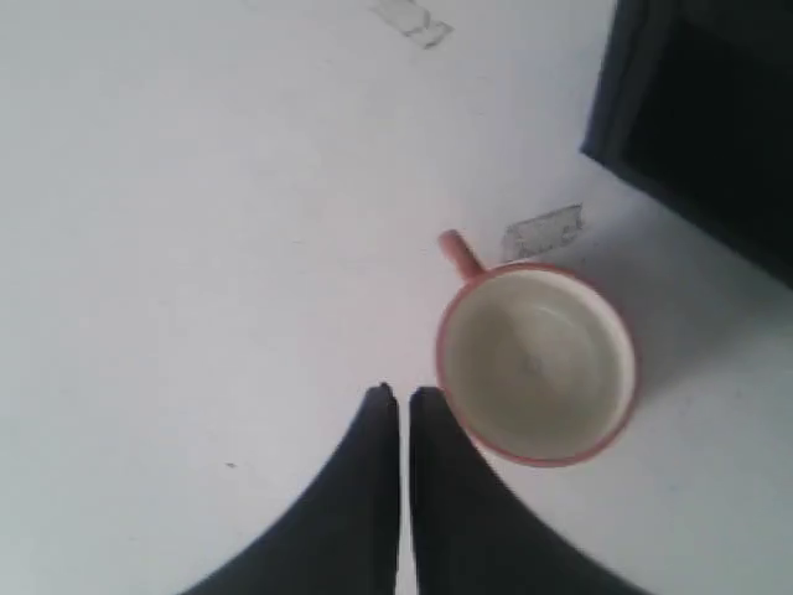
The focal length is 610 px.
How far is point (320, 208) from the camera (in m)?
0.386
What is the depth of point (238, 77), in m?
0.420
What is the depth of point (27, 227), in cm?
43.2
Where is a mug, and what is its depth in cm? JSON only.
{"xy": [538, 371], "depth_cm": 31.4}
